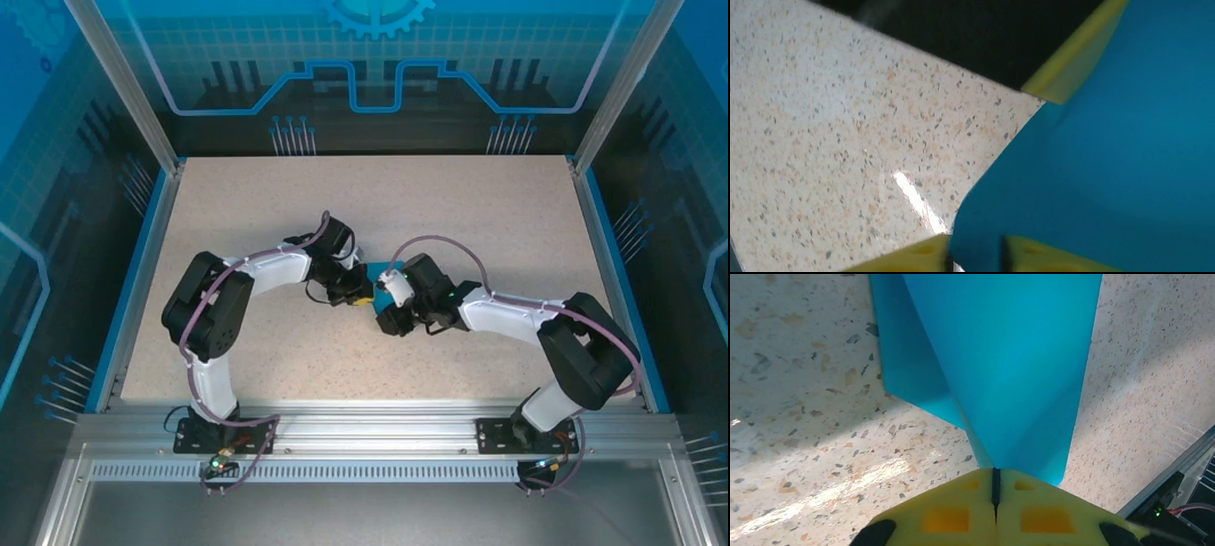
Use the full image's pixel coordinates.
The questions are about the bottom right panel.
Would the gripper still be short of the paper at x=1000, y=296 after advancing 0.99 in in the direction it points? yes
